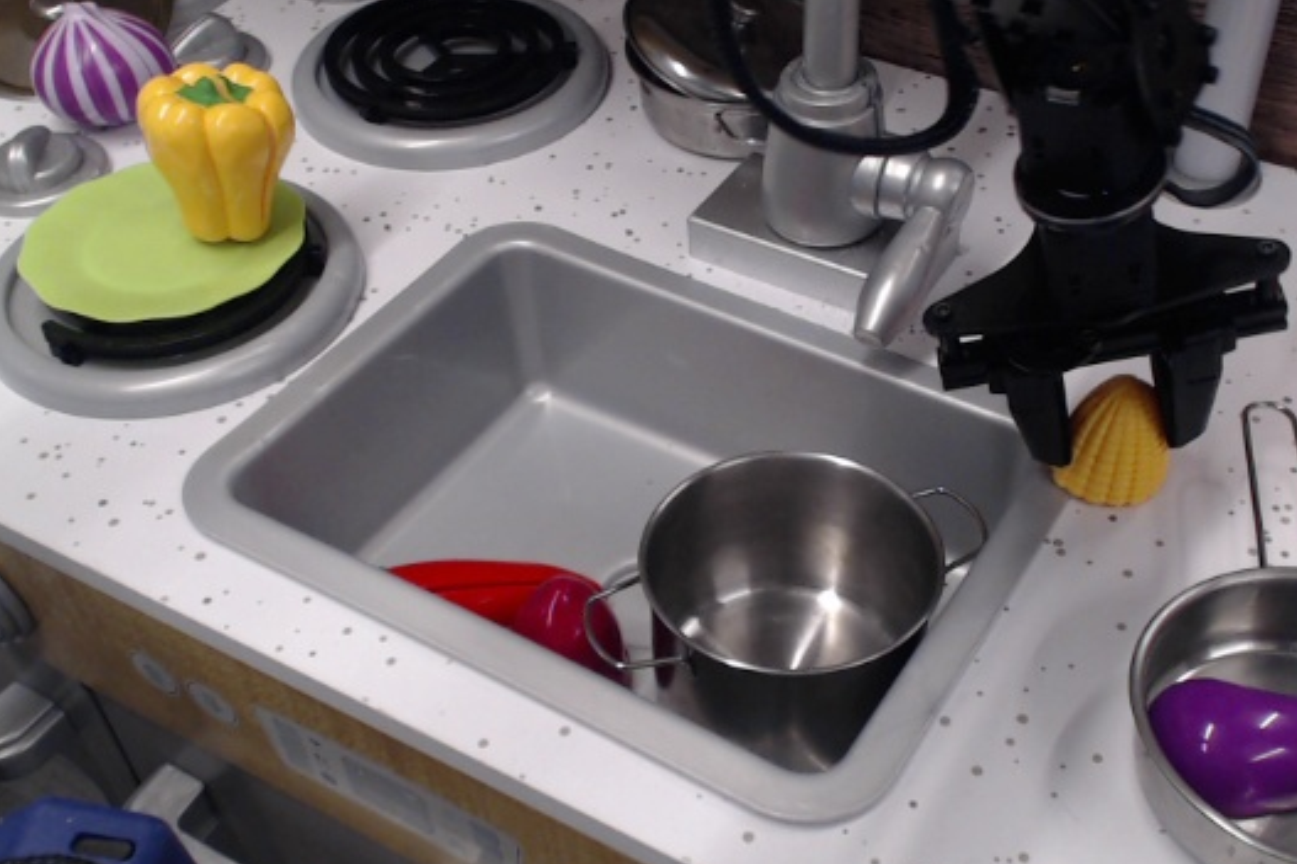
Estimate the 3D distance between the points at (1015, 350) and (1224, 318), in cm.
6.1
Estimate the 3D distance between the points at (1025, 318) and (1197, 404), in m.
0.064
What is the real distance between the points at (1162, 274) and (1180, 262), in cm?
0.7
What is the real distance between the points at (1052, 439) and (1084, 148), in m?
0.110
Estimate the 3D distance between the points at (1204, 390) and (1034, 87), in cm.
12.0
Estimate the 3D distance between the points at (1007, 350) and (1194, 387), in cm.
5.7
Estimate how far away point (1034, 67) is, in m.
0.374
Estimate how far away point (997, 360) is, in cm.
44.7
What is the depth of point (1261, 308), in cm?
43.6
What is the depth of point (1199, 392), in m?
0.447
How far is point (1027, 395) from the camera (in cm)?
44.5
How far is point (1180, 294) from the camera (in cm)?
42.2
